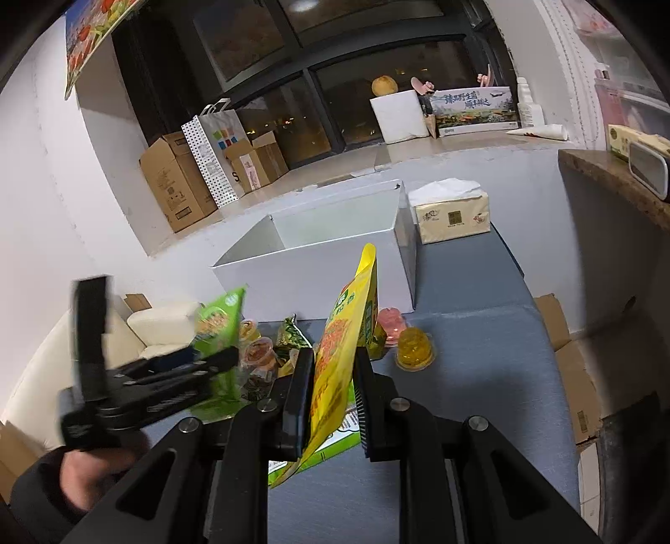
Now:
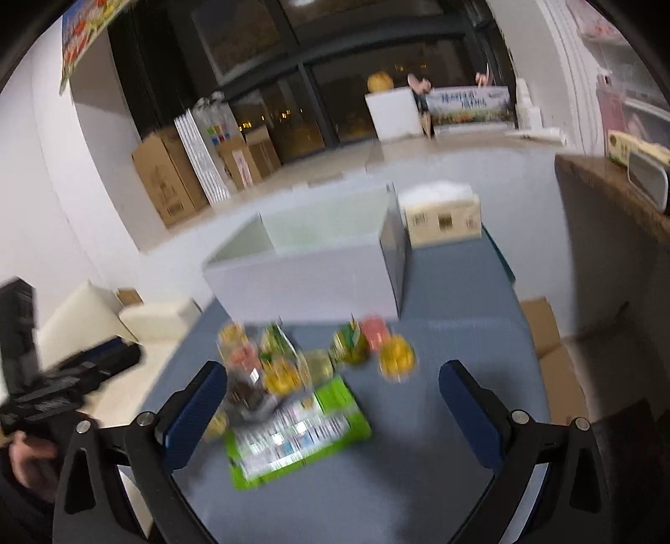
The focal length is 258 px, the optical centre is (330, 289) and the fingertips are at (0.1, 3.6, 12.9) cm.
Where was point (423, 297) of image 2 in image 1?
[436, 290]
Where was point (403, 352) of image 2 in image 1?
[420, 342]
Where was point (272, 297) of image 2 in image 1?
[286, 294]
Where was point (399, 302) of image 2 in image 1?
[413, 295]
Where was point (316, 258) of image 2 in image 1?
[332, 251]
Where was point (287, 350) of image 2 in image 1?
[303, 345]
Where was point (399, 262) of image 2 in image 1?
[411, 257]
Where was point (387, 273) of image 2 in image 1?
[402, 265]
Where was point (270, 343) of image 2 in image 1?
[285, 339]
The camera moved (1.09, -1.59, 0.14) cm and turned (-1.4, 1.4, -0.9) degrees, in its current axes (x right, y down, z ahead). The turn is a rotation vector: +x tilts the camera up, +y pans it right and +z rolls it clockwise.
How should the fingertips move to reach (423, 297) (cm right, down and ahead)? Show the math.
Match in image 1: (436, 290)
Lens distortion: small
Corrected for the turn = (436, 290) rotated by (1.4, -1.4, 0.9) degrees = (429, 285)
Parallax in y = 285 - 297 = -12 px
Pixels from centre = 285 - 289 = -4 px
Depth = (focal length × move down - pixels from centre × move ahead) / parallax = (258 × (-1.59) - (-4) × 0.14) / (-12) = (-410.22 - (-0.56)) / (-12) = -409.66 / (-12) = 34.1 cm
Right of the camera ≈ 12.8 cm
Down from the camera ≈ 1.2 cm
Offset = (right, down, depth) - fingertips = (12.8, 1.2, 34.1) - (0.1, 3.6, 12.9) = (12.7, -2.4, 21.2) cm
Is that point where the fingertips would close? no
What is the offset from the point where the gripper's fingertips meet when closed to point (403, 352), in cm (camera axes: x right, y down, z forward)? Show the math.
Match in image 1: (420, 342)
Lens distortion: small
Corrected for the turn = (420, 342) rotated by (1.4, -1.4, 0.9) degrees = (412, 336)
Parallax in y = 336 - 352 = -16 px
Pixels from centre = 336 - 289 = 47 px
Depth = (focal length × move down - pixels from centre × move ahead) / parallax = (258 × (-1.59) - 47 × 0.14) / (-16) = (-410.22 - 6.58) / (-16) = -416.8 / (-16) = 26.1 cm
Right of the camera ≈ 7.8 cm
Down from the camera ≈ 6.8 cm
Offset = (right, down, depth) - fingertips = (7.8, 6.8, 26.1) - (0.1, 3.6, 12.9) = (7.7, 3.2, 13.2) cm
Is that point where the fingertips would close? no
